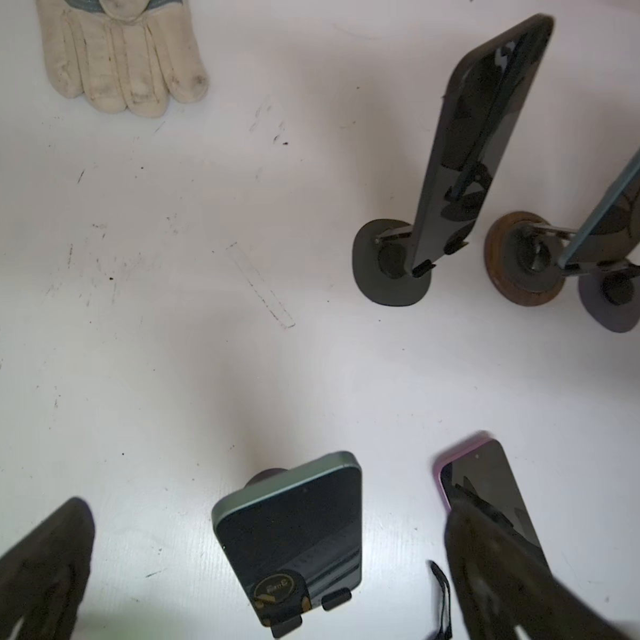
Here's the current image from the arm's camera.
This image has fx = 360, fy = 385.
Operator: If this image is rotated 90 degrees clockwise, would the pink-edged phone at pixel (x=485, y=481) end up below or above the gripper?
A: below
B: above
Robot: A: below
Operator: If I drag the green-edged phone at pixel (x=290, y=537) straight toward the pink-edged phone at pixel (x=485, y=481), which way does it move in the image, left or right?
A: left
B: right
Robot: B: right
Operator: In a depth visualization where nearer surfaces are drawn brighter, which would appear darker, the pink-edged phone at pixel (x=485, y=481) or the green-edged phone at pixel (x=290, y=537)?
A: the green-edged phone
B: the pink-edged phone
Robot: B: the pink-edged phone
